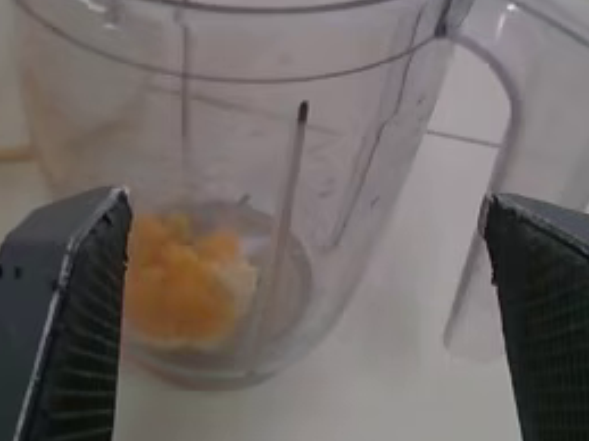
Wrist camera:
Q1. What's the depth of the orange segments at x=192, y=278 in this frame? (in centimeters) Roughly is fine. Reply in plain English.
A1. The camera is 28 centimeters from the orange segments at x=192, y=278.

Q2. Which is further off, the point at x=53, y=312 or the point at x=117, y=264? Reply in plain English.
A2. The point at x=117, y=264 is the more distant one.

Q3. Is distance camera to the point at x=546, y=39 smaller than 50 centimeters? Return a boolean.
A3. True

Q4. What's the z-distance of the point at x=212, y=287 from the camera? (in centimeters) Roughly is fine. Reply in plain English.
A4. About 28 centimeters from the camera.

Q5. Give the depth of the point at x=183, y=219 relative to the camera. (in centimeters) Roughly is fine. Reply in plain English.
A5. It's 26 centimeters away.

